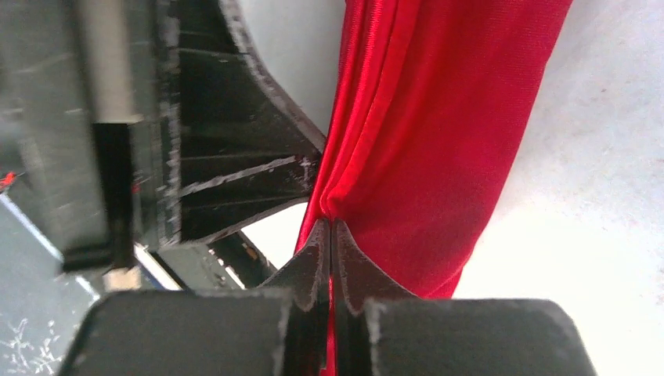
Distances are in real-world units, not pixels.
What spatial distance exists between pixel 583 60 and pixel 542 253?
0.079 m

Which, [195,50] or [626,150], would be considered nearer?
[195,50]

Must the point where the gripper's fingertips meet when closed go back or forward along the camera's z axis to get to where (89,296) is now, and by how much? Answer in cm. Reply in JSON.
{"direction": "forward", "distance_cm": 10.9}

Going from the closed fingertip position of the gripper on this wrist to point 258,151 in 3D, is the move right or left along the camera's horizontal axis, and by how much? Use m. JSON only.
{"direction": "left", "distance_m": 0.025}

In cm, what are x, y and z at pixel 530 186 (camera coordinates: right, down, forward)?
(8.1, -0.1, 13.8)

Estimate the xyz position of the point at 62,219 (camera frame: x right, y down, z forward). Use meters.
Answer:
(-0.061, 0.007, 0.075)

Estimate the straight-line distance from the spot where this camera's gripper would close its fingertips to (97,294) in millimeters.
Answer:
217

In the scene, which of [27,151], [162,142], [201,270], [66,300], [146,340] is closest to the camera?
[146,340]

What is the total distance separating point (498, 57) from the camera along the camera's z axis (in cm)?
12.3

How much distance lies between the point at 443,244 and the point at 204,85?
0.113m

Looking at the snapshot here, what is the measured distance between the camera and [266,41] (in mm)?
152

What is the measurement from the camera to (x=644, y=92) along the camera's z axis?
0.117m

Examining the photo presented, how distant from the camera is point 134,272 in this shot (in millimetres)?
87

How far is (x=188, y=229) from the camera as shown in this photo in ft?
0.370

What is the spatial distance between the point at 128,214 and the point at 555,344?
99mm

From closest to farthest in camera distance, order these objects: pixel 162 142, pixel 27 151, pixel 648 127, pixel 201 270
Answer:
pixel 27 151
pixel 162 142
pixel 648 127
pixel 201 270

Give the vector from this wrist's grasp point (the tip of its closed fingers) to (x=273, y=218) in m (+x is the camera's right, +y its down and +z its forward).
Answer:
(-0.032, 0.000, 0.035)

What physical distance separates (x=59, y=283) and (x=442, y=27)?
326mm

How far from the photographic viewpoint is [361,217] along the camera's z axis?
145mm

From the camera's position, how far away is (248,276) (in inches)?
8.13

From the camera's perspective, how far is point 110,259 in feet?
0.276

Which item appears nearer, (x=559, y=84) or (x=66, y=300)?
(x=559, y=84)

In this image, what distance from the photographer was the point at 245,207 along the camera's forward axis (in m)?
0.128

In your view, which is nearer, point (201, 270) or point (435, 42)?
point (435, 42)

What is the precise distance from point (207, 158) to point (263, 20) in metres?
0.077

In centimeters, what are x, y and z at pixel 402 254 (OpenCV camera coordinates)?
(3.0, 2.9, 14.8)

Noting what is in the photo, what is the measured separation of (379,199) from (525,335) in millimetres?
114
